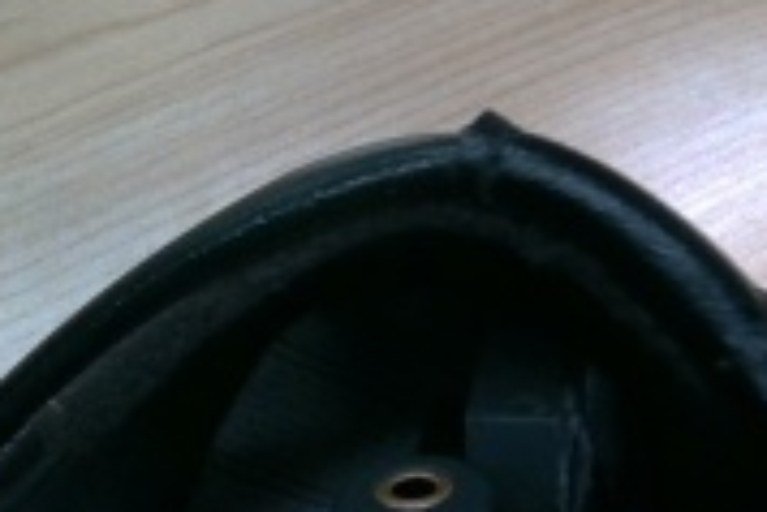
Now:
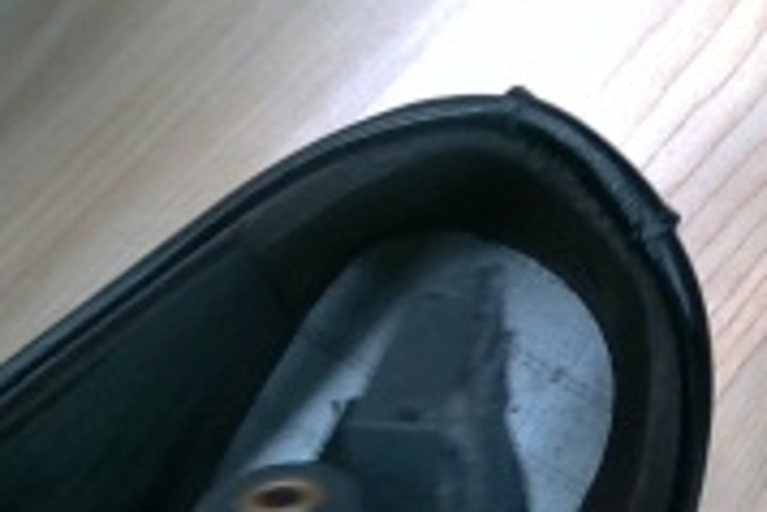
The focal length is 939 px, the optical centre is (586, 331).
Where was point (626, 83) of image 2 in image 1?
out of view
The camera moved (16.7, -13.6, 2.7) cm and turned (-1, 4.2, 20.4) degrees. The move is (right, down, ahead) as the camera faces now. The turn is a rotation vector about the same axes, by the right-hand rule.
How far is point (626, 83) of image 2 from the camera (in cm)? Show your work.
Same point in image 1: out of view, so can't triangulate
Estimated depth ≈ 22.5 cm
